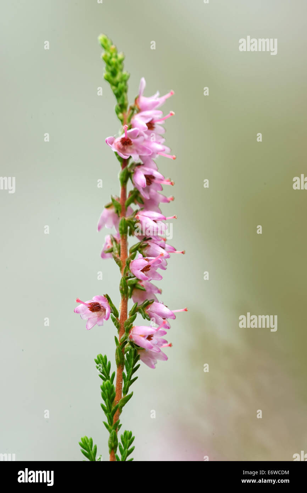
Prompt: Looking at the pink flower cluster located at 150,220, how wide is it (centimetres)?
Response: It's about 0.9 cm across.

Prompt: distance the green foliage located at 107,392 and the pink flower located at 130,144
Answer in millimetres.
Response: Around 30 mm, point to point.

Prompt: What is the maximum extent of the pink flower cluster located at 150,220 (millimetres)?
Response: Best guess, 34 mm.

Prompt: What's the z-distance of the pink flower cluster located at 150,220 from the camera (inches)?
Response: Looks like 3.2 in.

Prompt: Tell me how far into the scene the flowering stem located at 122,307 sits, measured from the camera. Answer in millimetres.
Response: Looks like 83 mm.

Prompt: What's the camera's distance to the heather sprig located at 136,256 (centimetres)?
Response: Somewhere near 8.3 cm.

